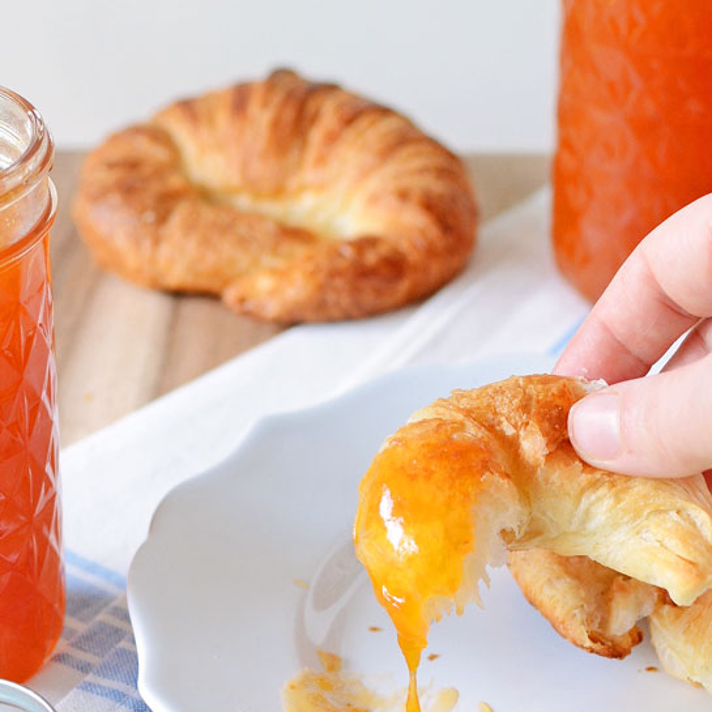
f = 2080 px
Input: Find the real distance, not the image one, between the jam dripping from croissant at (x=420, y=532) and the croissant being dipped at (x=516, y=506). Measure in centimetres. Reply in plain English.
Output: It's about 2.9 cm.
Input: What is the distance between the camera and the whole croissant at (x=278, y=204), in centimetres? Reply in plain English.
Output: Maybe 72.2 cm.
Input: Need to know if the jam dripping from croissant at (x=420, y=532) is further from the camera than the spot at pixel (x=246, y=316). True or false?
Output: False.
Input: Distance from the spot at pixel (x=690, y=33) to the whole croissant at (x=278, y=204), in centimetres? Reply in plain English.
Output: Looks like 17.6 cm.
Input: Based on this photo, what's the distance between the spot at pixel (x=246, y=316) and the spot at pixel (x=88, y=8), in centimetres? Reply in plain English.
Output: About 29.9 cm, straight-line.
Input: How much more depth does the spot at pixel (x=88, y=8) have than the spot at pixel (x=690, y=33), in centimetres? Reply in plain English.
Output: It's 31.9 cm farther away.
